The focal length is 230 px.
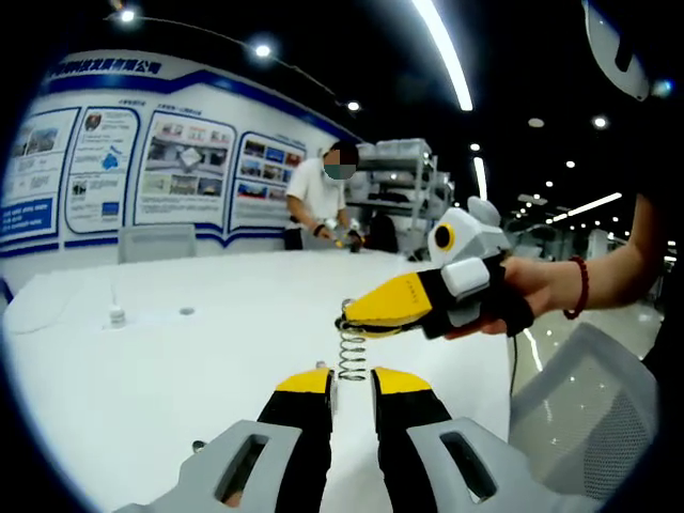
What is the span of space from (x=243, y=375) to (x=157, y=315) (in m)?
0.273

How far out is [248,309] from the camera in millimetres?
484

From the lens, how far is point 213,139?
1.678 metres

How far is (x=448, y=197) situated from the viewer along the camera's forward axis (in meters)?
3.476

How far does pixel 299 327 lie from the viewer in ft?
1.442

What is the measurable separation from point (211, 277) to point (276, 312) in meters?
0.347

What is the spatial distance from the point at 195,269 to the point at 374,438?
0.819 m

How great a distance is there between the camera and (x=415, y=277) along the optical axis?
0.132 meters

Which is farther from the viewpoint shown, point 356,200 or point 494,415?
point 356,200

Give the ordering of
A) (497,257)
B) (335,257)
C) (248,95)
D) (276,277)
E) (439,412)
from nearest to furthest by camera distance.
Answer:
(439,412) < (497,257) < (276,277) < (335,257) < (248,95)

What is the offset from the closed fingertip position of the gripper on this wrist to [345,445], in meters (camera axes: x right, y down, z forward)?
(-0.006, 0.133, 0.064)

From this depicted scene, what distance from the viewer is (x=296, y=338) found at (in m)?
0.395

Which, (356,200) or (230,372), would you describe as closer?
(230,372)

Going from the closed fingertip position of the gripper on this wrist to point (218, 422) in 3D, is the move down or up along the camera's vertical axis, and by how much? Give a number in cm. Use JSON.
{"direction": "down", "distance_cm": 11.9}

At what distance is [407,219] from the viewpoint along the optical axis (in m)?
3.980

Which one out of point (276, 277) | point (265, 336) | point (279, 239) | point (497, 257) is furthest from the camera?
point (279, 239)

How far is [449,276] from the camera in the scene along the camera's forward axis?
13.2 centimetres

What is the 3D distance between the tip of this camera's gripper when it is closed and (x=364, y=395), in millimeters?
192

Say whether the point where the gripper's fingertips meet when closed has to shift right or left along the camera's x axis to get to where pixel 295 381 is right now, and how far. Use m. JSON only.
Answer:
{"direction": "left", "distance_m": 0.026}

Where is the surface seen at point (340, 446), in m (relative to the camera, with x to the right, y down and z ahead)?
(-0.008, 0.191, 0.177)

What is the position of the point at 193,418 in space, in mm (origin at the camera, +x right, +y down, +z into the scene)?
(-172, 176, 163)

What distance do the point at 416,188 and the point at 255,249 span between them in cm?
187.9

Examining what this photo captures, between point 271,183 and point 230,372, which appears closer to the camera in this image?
point 230,372

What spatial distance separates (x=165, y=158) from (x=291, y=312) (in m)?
1.981

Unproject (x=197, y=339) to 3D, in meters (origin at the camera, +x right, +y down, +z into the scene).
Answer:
(-0.265, 0.137, 0.319)

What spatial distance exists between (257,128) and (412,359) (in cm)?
258.4

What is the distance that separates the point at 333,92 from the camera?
249.1 cm
